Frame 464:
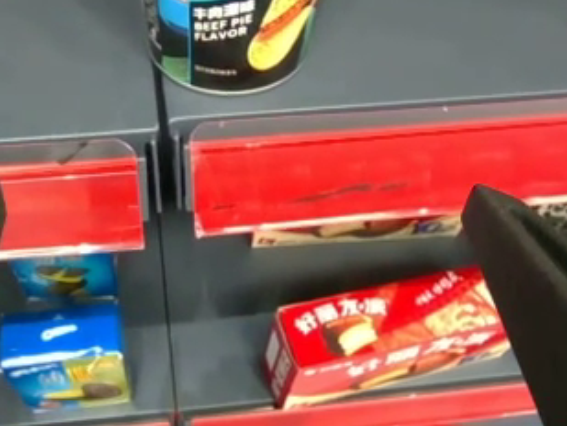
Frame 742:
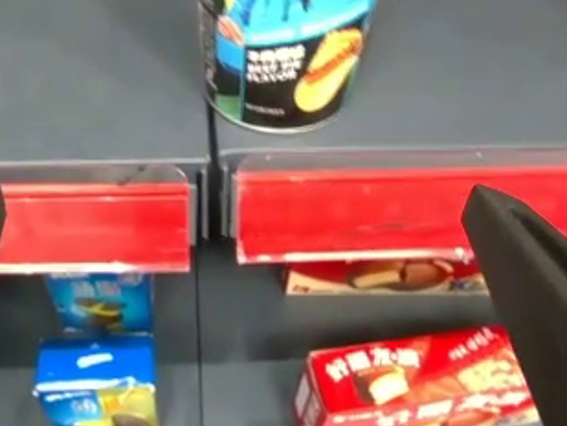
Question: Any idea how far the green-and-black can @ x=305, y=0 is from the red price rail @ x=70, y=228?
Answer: roughly 129 millimeters

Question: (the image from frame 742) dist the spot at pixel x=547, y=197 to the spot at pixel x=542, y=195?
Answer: roughly 3 millimeters

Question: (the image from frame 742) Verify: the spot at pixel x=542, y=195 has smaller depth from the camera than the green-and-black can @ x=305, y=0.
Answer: nope

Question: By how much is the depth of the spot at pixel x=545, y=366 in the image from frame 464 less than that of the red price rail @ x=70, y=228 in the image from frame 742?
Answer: 136 millimeters

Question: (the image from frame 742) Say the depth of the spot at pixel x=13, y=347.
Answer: roughly 590 millimeters

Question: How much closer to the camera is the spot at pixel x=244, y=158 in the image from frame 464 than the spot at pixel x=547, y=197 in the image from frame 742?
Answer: 40 millimeters

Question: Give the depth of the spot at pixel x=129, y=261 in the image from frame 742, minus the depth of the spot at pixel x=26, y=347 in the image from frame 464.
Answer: -194 millimeters

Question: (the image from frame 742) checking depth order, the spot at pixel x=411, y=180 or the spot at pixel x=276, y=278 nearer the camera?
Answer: the spot at pixel x=411, y=180

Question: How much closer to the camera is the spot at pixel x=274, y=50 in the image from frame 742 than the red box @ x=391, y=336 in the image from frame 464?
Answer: 291 millimeters

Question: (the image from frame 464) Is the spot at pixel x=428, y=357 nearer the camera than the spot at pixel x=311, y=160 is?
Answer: nope

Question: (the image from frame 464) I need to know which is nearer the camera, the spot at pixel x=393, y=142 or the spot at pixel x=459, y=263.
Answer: the spot at pixel x=393, y=142

